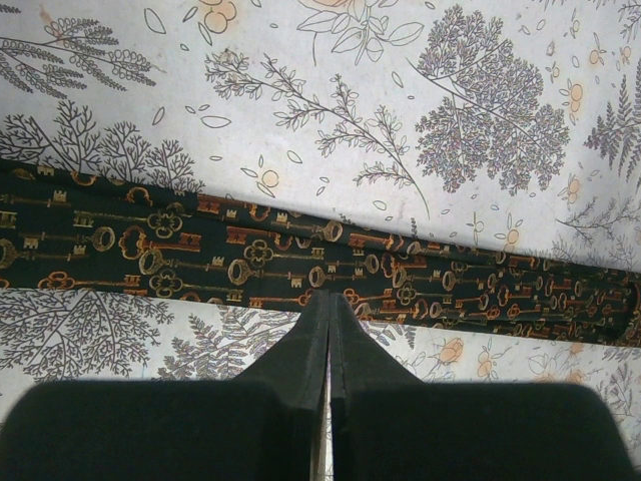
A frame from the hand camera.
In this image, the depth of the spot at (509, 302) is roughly 26.6 cm.
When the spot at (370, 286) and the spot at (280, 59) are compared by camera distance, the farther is the spot at (370, 286).
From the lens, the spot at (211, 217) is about 17.5 cm away.
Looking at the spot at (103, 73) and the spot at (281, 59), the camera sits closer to the spot at (103, 73).
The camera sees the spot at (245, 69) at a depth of 17.0 cm.
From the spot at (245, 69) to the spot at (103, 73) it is 5.0 cm.
